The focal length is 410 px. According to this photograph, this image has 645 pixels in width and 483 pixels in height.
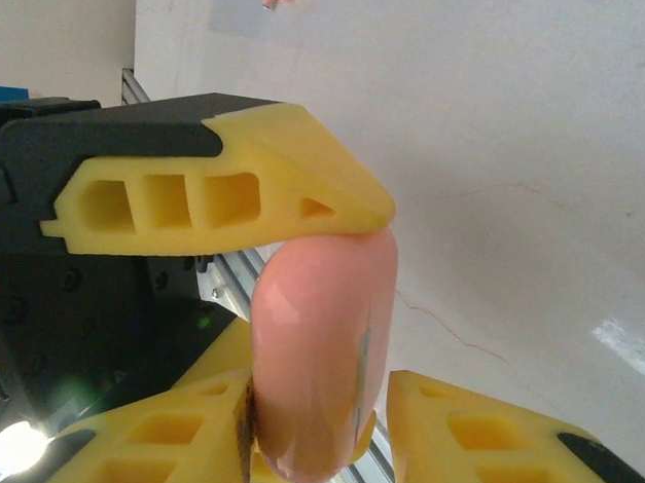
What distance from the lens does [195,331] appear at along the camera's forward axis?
140 millimetres

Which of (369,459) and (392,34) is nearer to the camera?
(392,34)

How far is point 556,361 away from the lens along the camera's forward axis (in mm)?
136

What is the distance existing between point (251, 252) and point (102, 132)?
253 millimetres

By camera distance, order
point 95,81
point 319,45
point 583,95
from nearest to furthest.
1. point 583,95
2. point 319,45
3. point 95,81

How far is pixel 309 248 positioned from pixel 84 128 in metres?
0.04

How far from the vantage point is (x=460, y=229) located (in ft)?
0.53

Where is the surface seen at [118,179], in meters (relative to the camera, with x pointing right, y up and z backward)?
(-0.037, 0.011, -0.072)

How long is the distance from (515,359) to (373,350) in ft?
0.30

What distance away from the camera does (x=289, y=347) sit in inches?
2.75

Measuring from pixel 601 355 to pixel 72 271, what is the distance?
15.6 cm

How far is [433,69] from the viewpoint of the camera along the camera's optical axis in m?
0.16

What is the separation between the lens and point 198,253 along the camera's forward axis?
7.9cm

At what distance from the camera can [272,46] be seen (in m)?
0.26

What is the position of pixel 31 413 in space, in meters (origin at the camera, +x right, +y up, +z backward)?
(-0.073, -0.043, -0.100)

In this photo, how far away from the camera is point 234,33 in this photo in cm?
30.4

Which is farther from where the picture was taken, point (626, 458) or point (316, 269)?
point (626, 458)

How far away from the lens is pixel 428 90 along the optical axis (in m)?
0.17

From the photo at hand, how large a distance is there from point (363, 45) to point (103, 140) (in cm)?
15.9

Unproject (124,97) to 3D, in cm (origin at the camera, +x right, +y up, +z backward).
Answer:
(-30.5, 22.3, -61.6)

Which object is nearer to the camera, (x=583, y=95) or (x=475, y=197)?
(x=583, y=95)

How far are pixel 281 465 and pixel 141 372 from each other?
64 millimetres

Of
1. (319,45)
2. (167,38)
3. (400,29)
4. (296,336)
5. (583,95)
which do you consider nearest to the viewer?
(296,336)
